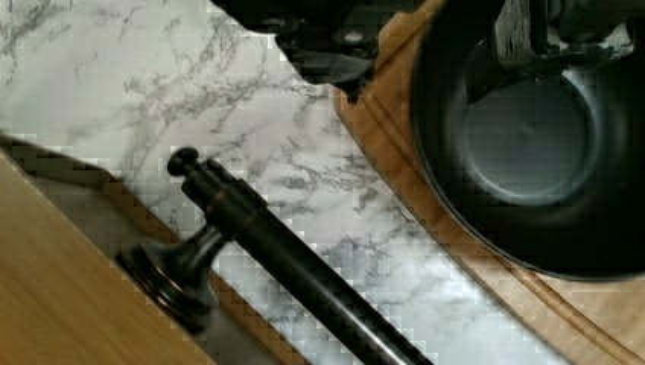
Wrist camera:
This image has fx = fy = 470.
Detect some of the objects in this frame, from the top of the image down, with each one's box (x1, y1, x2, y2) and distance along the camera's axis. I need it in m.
1. black pan: [412, 0, 645, 280], 0.292 m
2. round wooden board: [335, 0, 645, 365], 0.279 m
3. black metal bar handle: [169, 148, 431, 365], 0.214 m

